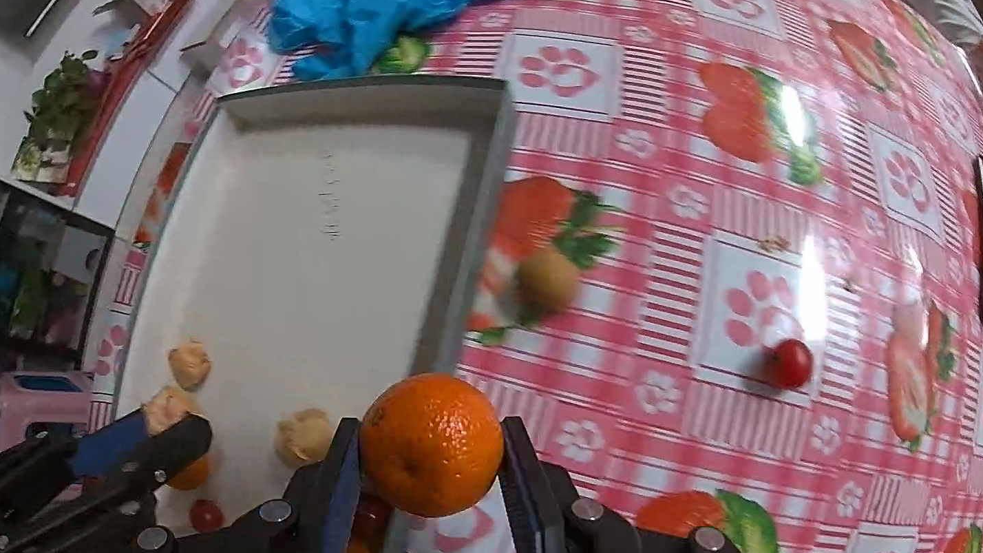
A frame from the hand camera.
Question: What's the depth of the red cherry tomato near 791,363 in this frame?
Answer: approximately 13.2 cm

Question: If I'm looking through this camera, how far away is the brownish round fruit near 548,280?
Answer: approximately 17.1 cm

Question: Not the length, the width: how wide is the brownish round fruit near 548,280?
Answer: approximately 2.8 cm

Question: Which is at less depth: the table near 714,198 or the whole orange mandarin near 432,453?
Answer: the whole orange mandarin

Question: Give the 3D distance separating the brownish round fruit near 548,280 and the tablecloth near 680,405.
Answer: approximately 8.2 cm

